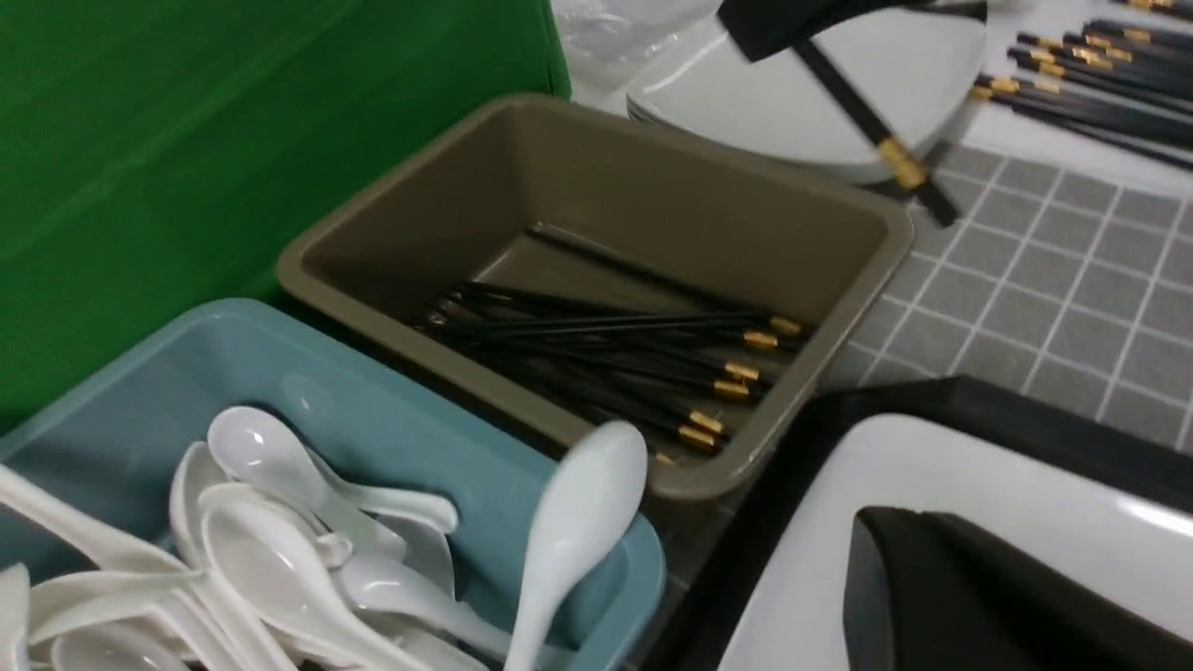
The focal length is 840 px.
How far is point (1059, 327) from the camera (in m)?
0.501
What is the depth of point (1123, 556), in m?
0.391
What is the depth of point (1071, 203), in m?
0.576
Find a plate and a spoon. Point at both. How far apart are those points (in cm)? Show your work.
Plate: at (760, 108), depth ≈ 68.7 cm
Spoon: at (590, 499), depth ≈ 32.6 cm
Gap across the image ≈ 28.7 cm
Depth gap = 68.7 − 32.6 = 36.1 cm
Total distance = √(gap across the image² + depth gap²) = √(28.7² + 36.1²) = 46.1 cm
